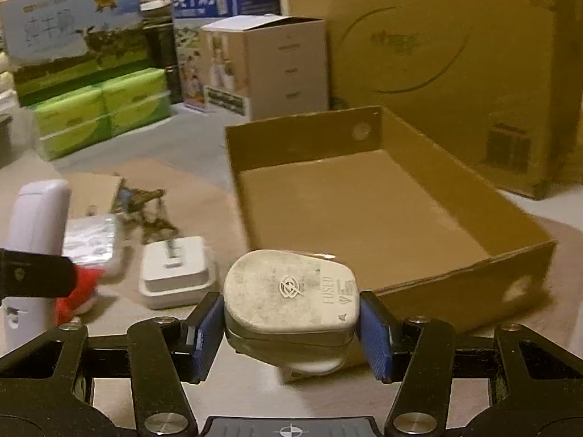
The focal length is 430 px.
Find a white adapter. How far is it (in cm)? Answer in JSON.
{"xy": [292, 307], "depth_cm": 12.4}
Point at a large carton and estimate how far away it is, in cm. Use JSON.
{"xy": [355, 187], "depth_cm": 49.1}
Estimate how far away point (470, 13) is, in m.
0.401
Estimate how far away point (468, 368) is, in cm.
8.4
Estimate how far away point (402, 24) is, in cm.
47.2
